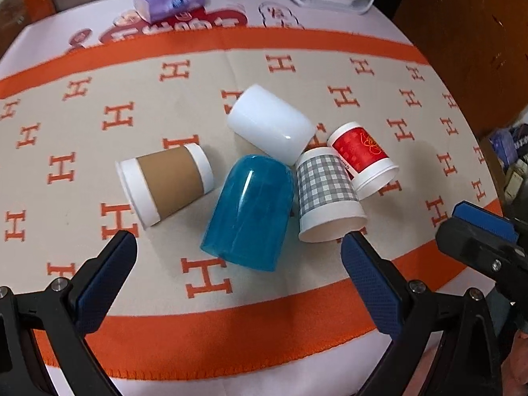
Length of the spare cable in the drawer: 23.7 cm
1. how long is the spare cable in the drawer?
23.7 cm
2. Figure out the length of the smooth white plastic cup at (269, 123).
around 0.093 meters
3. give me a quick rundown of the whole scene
Several cups in different colors and patterns are lying on a beige cloth with an orange border and a repeated H motif. The cloth is spread over a pale tabletop, and black gripper fingers with blue inner pads reach in from the bottom. Part of a purple box shows at the top edge.
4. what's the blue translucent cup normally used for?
It's normally used for holding a drink.
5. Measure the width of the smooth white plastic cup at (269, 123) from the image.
around 0.061 meters
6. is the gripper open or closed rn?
open
